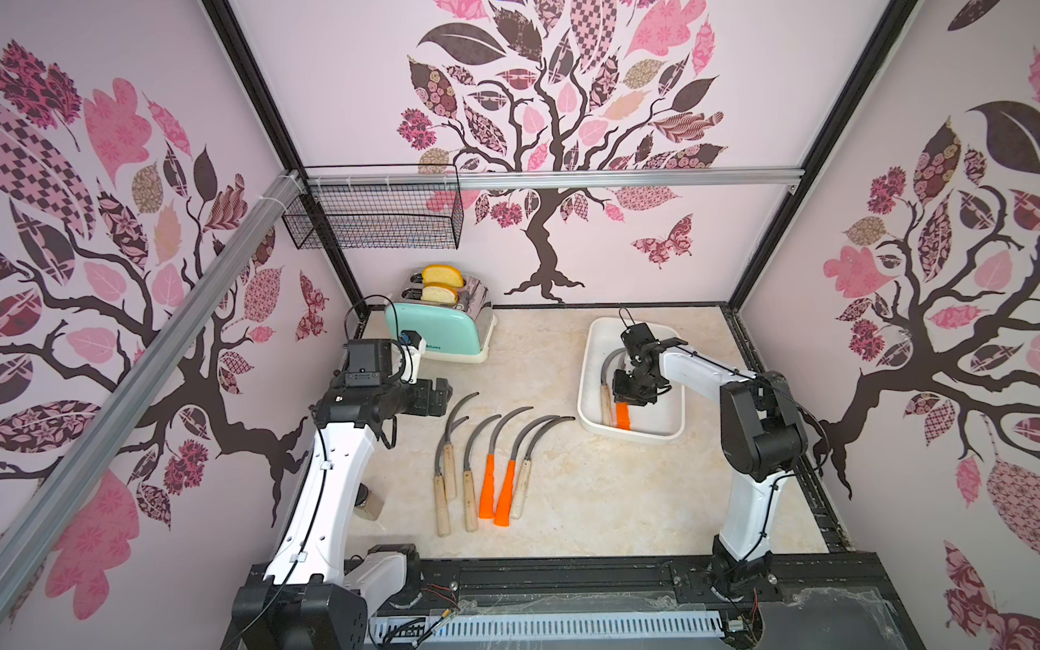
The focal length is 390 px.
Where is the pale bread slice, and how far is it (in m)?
(437, 293), 0.997 m
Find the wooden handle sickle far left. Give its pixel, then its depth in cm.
(443, 513), 83.1 cm
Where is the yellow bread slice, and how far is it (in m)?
(457, 280), 1.034 m
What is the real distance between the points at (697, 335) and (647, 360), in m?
0.53
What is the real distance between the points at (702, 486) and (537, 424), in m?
0.40
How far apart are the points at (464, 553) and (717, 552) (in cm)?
47.6
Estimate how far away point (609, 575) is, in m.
0.77
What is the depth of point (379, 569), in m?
0.57
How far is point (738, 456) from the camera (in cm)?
55.1
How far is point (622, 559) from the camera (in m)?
0.79
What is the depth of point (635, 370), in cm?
84.9
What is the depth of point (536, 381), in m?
1.07
